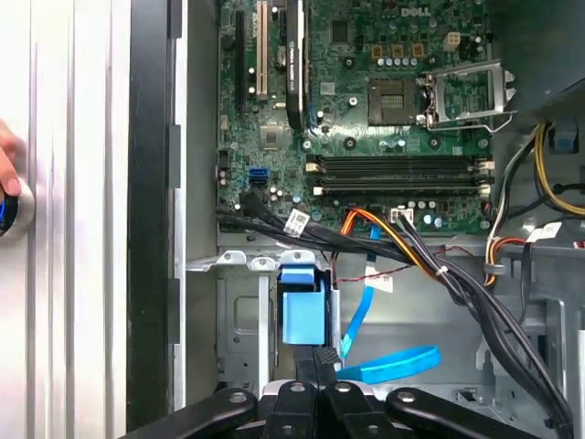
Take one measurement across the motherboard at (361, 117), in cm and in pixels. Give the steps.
True span ~ 21.6 cm
Edges: (218, 117), (465, 117)
Apparent span = 465 - 218 = 247 px
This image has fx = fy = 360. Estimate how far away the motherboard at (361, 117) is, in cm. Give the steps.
Distance = focal length * true span / apparent span = 360 * 21.6 / 247 = 31.5 cm
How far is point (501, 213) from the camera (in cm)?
31.2
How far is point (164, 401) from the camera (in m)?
0.17
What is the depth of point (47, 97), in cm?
36.4
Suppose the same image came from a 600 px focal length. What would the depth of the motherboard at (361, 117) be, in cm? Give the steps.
Distance = focal length * true span / apparent span = 600 * 21.6 / 247 = 52.5 cm
